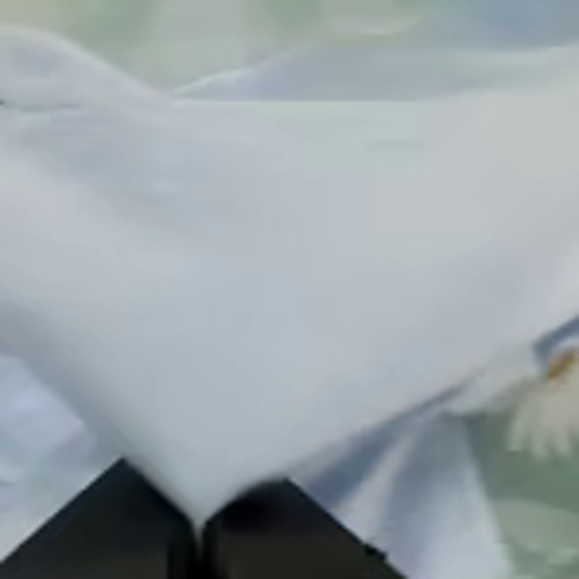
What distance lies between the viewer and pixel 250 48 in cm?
34.4

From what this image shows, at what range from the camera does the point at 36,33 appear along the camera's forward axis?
0.292m

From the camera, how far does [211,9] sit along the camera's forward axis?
334 mm

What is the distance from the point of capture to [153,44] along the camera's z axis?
1.052 ft
